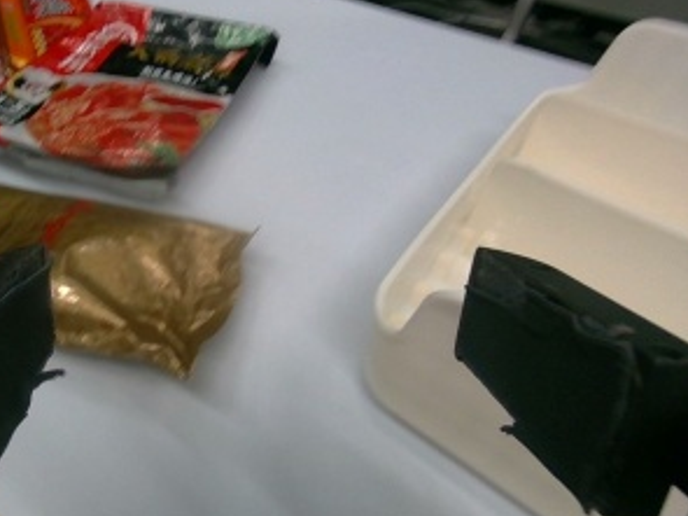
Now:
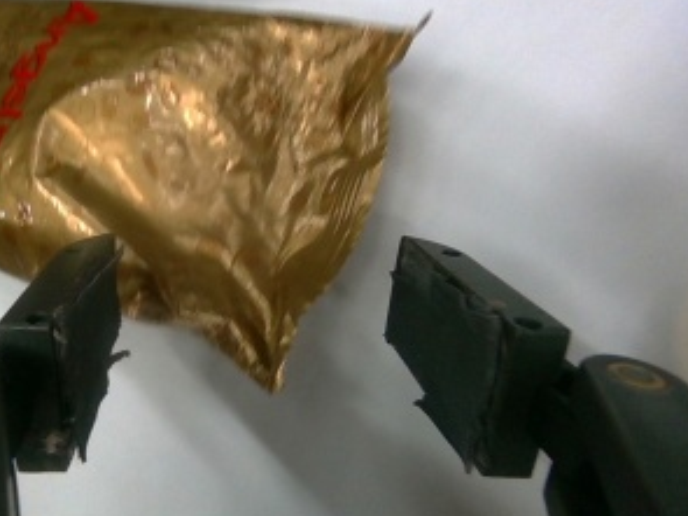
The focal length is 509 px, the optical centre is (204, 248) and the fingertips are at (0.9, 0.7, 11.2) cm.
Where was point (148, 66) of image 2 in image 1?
[125, 233]
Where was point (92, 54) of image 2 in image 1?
[93, 224]
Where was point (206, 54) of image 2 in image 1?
[154, 232]
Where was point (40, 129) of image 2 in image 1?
[65, 255]
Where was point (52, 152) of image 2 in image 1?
[71, 267]
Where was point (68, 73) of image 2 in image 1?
[80, 231]
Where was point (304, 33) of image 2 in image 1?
[203, 229]
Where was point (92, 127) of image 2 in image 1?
[93, 258]
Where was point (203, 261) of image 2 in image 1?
[151, 326]
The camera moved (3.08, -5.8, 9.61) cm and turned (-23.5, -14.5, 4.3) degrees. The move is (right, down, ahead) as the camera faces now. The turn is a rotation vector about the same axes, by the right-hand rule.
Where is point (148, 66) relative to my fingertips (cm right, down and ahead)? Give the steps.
Match in image 1: (125, 233)
Lens distortion: small
Corrected for the turn = (125, 233) rotated by (23.5, 14.5, -4.3) degrees = (245, 10)
Parallax in x = 245 − 148 = 97 px
Pixels from centre = 245 − 204 = 41 px
Depth = (focal length × move right − pixels from centre × move ahead) ÷ parallax = (509 × 3.08 − 41 × 9.61) ÷ 97 = (1567.72 − 394.01) ÷ 97 = 1173.71 ÷ 97 = 12.1 cm
Right of the camera = (x − centre x) × depth ÷ focal length = (148 − 204) × 12.1 ÷ 509 = -1.3 cm
Down from the camera = (y − centre y) × depth ÷ focal length = (66 − 248) × 12.1 ÷ 509 = -4.3 cm
From the fingertips = (right, down, depth) − fingertips = (-1.3, -4.3, 12.1) − (0.9, 0.7, 11.2) = (-2.2, -5.0, 0.9) cm
If I closed now, would that point be between the fingertips? no
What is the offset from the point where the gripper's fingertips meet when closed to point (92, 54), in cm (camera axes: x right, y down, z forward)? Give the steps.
Match in image 1: (93, 224)
Lens distortion: small
Corrected for the turn = (93, 224) rotated by (23.5, 14.5, -4.3) degrees = (210, 5)
Parallax in x = 210 − 92 = 118 px
Pixels from centre = 210 − 204 = 6 px
Depth = (focal length × move right − pixels from centre × move ahead) ÷ parallax = (509 × 3.08 − 6 × 9.61) ÷ 118 = (1567.72 − 57.66) ÷ 118 = 1510.06 ÷ 118 = 12.8 cm
Right of the camera = (x − centre x) × depth ÷ focal length = (92 − 204) × 12.8 ÷ 509 = -2.8 cm
Down from the camera = (y − centre y) × depth ÷ focal length = (54 − 248) × 12.8 ÷ 509 = -4.9 cm
From the fingertips = (right, down, depth) − fingertips = (-2.8, -4.9, 12.8) − (0.9, 0.7, 11.2) = (-3.7, -5.6, 1.6) cm
If I closed now, would that point be between the fingertips? no
